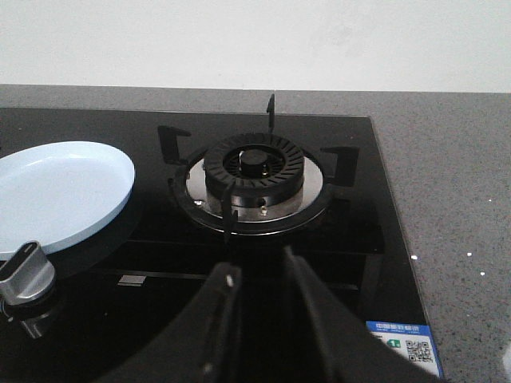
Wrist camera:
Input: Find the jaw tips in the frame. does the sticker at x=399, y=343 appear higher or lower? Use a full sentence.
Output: In the frame, the sticker at x=399, y=343 appears lower than the jaw tips.
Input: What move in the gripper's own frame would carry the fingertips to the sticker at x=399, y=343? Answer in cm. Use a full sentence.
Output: I can touch the sticker at x=399, y=343 with my fingertips by moving 10.1 cm to the right, 13.7 cm down and 12.9 cm forward.
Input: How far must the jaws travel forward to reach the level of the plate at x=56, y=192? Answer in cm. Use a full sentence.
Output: The fingertips would come level with the plate at x=56, y=192 after a forward move of 30.2 cm.
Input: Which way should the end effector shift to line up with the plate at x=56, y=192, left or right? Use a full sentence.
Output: Compared with the jaws, the plate at x=56, y=192 is off to the left.
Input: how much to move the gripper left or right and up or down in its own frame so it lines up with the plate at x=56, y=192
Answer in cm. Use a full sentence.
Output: To center the plate at x=56, y=192 on the tool axis, the gripper moves 22.0 cm to the left and 9.2 cm down.
